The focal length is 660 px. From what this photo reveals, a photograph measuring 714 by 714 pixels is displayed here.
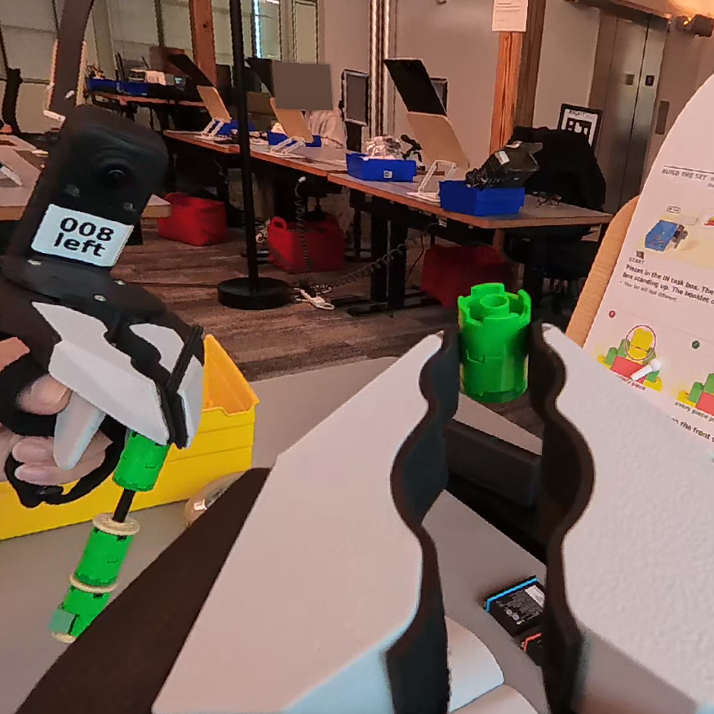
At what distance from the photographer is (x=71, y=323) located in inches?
12.71

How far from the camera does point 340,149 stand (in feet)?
14.499

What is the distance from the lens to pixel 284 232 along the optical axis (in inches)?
170.46

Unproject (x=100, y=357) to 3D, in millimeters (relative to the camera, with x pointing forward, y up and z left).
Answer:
(299, -2, 98)

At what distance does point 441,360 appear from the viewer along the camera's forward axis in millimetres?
121

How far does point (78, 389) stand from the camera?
0.966 ft

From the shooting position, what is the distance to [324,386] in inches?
38.64

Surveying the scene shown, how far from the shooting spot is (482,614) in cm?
53.3

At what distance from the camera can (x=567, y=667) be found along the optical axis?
0.066m

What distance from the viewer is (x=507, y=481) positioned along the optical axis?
2.235ft
